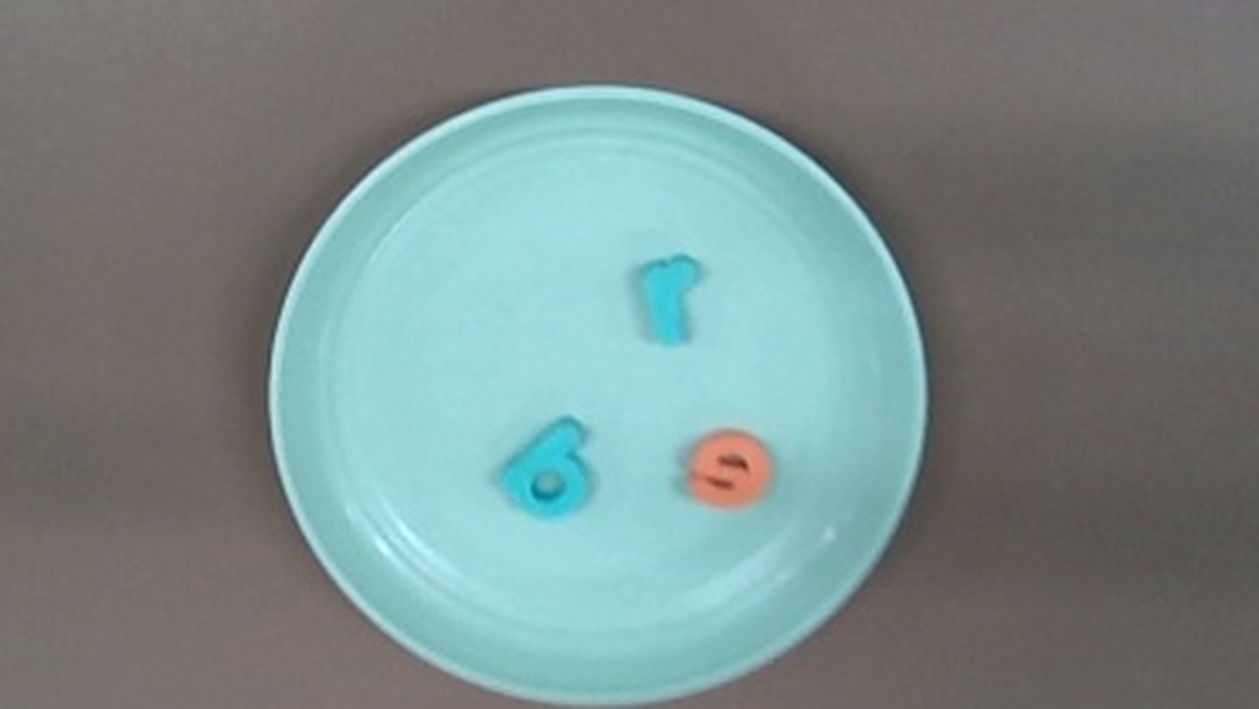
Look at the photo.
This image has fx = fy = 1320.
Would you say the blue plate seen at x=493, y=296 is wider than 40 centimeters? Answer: nope
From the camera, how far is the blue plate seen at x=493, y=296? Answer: 404 millimeters
